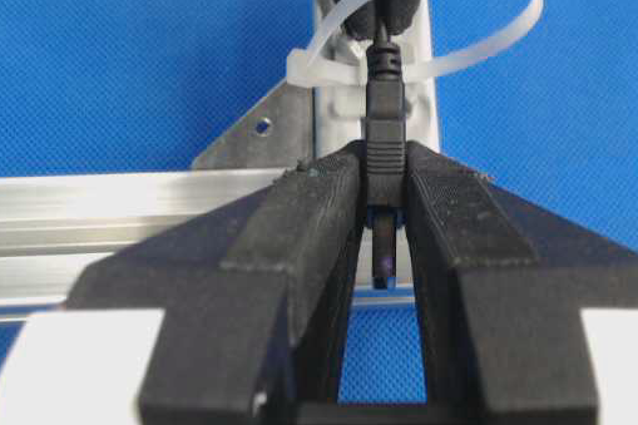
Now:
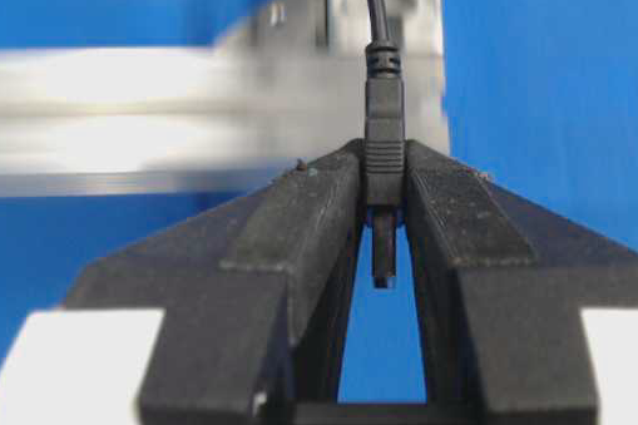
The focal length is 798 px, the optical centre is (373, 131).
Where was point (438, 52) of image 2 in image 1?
hidden
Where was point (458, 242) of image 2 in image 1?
on the gripper
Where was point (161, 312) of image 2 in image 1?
on the gripper
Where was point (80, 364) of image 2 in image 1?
on the gripper
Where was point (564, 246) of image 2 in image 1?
on the gripper
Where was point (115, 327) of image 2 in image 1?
on the gripper
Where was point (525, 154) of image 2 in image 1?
hidden
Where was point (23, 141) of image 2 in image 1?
out of view
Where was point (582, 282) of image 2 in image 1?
on the gripper
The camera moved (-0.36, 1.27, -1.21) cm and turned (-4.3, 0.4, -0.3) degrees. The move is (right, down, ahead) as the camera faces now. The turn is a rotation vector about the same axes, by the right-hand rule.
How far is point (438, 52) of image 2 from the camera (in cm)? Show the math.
Same point in image 1: hidden, so can't triangulate
Depth ≈ 19.9 cm
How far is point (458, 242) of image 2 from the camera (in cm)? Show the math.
Same point in image 1: it moves with the camera, so can't triangulate
Depth ≈ 8.8 cm
